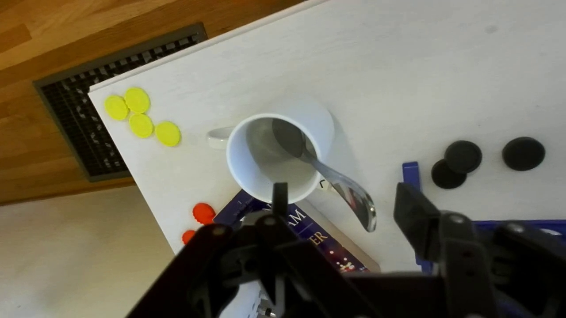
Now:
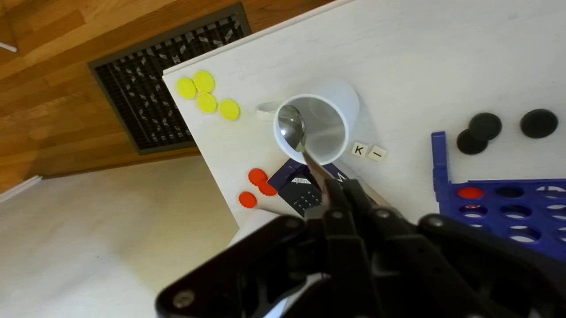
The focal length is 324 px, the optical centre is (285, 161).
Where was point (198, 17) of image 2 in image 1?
[156, 36]
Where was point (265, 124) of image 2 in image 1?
[210, 152]
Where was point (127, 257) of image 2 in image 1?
[54, 306]
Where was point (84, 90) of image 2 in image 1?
[28, 111]
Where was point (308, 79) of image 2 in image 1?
[259, 99]
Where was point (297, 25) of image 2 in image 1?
[245, 35]
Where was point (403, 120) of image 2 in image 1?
[370, 148]
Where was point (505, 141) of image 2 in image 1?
[485, 174]
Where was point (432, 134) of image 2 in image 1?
[403, 165]
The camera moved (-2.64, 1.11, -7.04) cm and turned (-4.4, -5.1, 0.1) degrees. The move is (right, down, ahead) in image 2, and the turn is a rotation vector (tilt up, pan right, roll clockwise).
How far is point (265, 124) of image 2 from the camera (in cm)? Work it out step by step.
Match in image 1: (210, 152)
Lens distortion: small
Corrected for the turn = (210, 152) rotated by (4.4, 5.1, -0.1) degrees = (240, 127)
Parallax in x = 240 - 265 = -25 px
Pixels from centre = 240 - 285 = -45 px
Depth = (focal length * move right - pixels from centre * move ahead) / parallax = (324 * (-2.64) - (-45) * (-7.04)) / (-25) = (-855.36 - 316.8) / (-25) = -1172.16 / (-25) = 46.9 cm
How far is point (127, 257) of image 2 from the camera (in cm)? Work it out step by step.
Match in image 1: (54, 306)
Lens distortion: small
Corrected for the turn = (54, 306) rotated by (4.4, 5.1, -0.1) degrees = (101, 270)
Parallax in x = 101 - 127 = -26 px
Pixels from centre = 101 - 285 = -184 px
Depth = (focal length * move right - pixels from centre * move ahead) / parallax = (324 * (-2.64) - (-184) * (-7.04)) / (-26) = (-855.36 - 1295.36) / (-26) = -2150.72 / (-26) = 82.7 cm
